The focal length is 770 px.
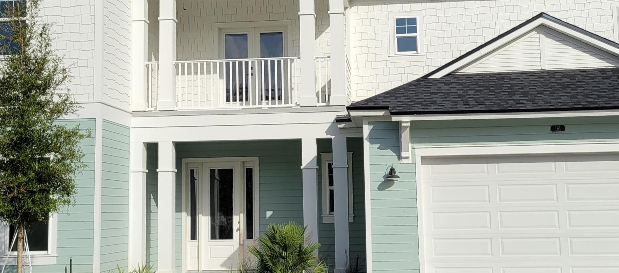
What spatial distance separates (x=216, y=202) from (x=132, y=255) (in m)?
2.66

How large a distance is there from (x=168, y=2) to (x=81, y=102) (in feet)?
9.16

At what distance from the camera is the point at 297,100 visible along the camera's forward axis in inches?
560

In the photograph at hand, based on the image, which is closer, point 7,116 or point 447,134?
point 7,116

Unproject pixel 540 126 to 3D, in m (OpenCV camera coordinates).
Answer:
(3.57, -0.15, 12.02)

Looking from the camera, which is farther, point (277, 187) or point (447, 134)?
point (277, 187)

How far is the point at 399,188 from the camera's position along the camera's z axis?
1214 cm

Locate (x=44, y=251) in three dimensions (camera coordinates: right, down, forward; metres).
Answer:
(-4.20, 1.82, 12.19)

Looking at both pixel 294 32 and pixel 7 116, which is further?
pixel 294 32

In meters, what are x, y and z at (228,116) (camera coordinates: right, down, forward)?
(-1.46, -0.36, 13.82)

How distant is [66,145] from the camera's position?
34.1 feet

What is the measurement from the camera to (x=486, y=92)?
12427mm

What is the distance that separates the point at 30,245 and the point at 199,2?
6.08 m

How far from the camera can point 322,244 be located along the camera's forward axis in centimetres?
1493

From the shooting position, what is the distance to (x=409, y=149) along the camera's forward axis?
12103mm

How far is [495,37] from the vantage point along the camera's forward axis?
47.8ft

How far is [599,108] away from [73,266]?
8378mm

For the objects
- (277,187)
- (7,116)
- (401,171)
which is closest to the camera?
(7,116)

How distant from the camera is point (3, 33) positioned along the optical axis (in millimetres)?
12421

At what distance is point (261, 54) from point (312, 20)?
7.59 ft

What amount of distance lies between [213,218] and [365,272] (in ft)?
10.9

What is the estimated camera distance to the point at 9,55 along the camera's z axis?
10.3 metres

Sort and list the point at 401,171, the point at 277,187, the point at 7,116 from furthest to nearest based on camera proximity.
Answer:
the point at 277,187 → the point at 401,171 → the point at 7,116
